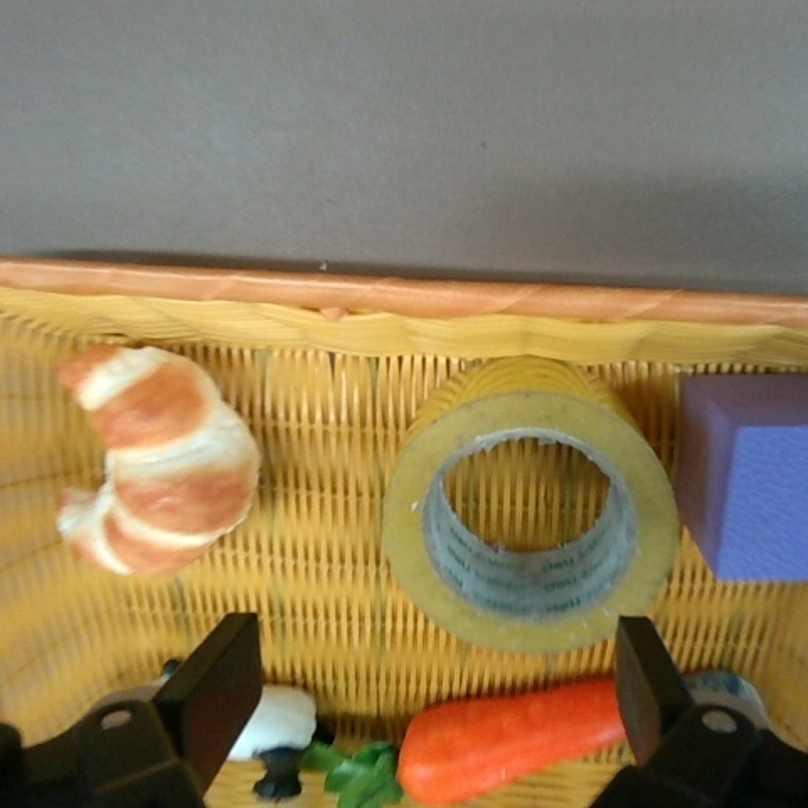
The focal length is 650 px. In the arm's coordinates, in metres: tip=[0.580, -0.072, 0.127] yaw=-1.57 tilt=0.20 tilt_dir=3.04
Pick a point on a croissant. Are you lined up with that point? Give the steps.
Croissant: pixel (157, 457)
Going straight down, the gripper lands at: (460, 467)
Error right in the image ≈ -0.110 m
Error up in the image ≈ 0.024 m
Image right, in the arm's axes = (cos(yaw), sin(yaw)) = (cos(-1.57), sin(-1.57)) = (0.001, -1.000)
Image up, in the arm's axes = (-sin(yaw), cos(yaw)) = (1.000, 0.001)
Move = error right * image right + error up * image up = -0.110 * (0.001, -1.000) + 0.024 * (1.000, 0.001) = (0.024, 0.110) m
New position = tip + move = (0.580, -0.072) + (0.024, 0.110) = (0.604, 0.038) m
Length of the move = sqrt(0.024^2 + 0.110^2) = 0.113 m
Lined up (within 0.02 m)? 0.113 >= 0.02, so no
